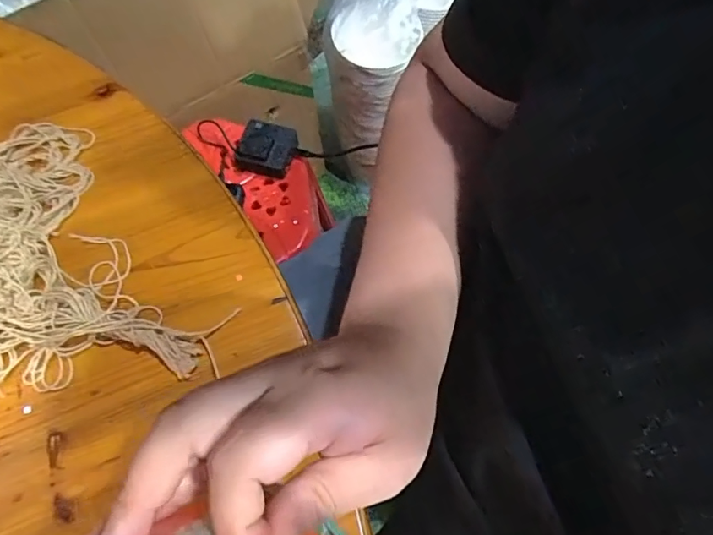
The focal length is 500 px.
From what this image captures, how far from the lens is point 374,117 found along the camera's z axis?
38.14 inches

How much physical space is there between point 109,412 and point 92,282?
0.10 meters

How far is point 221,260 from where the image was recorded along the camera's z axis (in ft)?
1.31

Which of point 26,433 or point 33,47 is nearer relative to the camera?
point 26,433

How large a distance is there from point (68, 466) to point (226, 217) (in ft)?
0.69

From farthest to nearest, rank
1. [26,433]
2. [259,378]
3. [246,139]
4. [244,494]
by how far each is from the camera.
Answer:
[246,139]
[26,433]
[259,378]
[244,494]

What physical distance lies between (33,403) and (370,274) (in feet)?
0.86

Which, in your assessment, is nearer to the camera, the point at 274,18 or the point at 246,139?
the point at 246,139

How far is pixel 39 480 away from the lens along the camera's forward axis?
34.0 centimetres

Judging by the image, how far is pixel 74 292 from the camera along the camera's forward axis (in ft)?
1.24

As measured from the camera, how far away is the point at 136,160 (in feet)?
1.44

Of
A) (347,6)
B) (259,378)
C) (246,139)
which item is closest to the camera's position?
(259,378)

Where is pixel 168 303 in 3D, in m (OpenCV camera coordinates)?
(-0.146, 0.028, 0.387)

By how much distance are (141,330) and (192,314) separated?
0.04m

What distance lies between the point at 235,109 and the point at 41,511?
2.414 feet

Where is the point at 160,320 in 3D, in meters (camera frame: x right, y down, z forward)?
(-0.149, 0.040, 0.379)

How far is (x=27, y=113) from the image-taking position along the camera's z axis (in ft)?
1.48

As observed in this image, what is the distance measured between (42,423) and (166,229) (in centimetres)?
16.6

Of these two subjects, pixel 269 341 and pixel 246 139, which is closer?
pixel 269 341

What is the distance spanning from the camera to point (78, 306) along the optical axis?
0.37m

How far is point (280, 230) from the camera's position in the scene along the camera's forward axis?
719 mm

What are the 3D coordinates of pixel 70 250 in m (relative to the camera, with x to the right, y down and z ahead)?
(-0.232, -0.014, 0.402)

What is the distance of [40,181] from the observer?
0.41 metres
